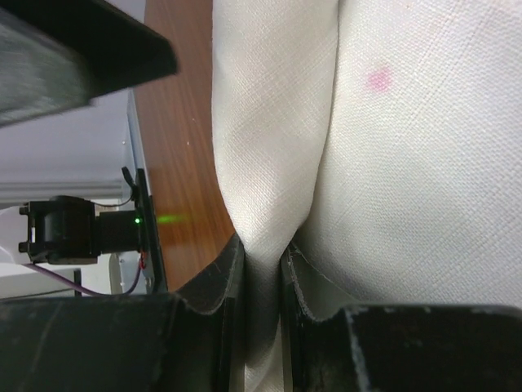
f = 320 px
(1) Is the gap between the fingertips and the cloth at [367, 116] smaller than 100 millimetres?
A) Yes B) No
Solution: A
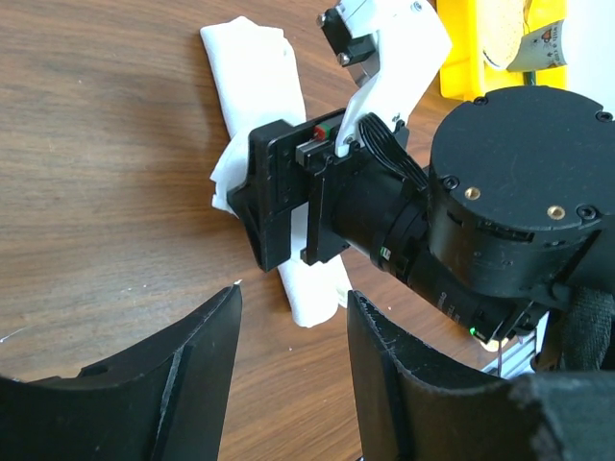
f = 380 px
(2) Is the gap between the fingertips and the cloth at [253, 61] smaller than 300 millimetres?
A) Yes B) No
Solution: A
